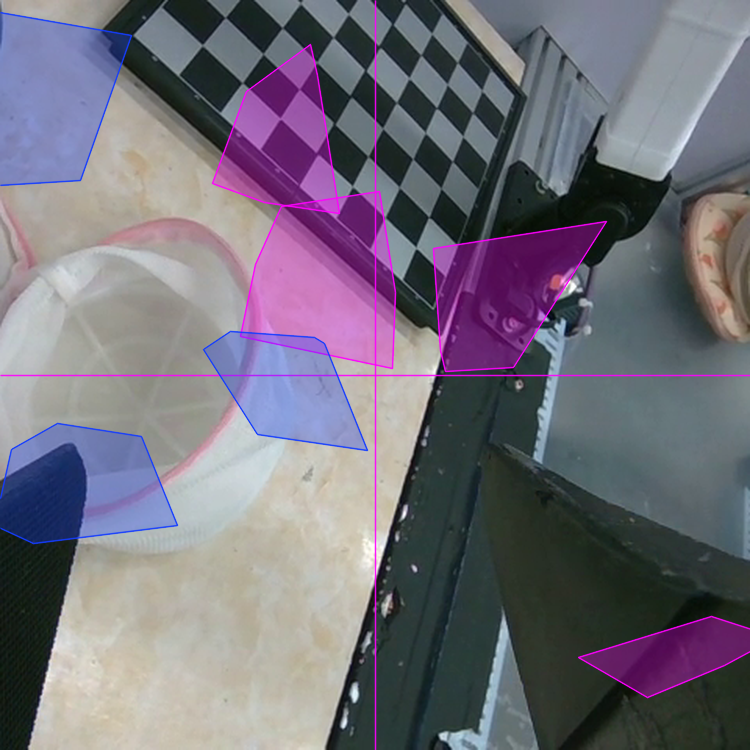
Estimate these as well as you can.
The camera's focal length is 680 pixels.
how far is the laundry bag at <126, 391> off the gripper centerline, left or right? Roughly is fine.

left 91 millimetres

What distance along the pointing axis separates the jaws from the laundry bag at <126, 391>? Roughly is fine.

163 millimetres

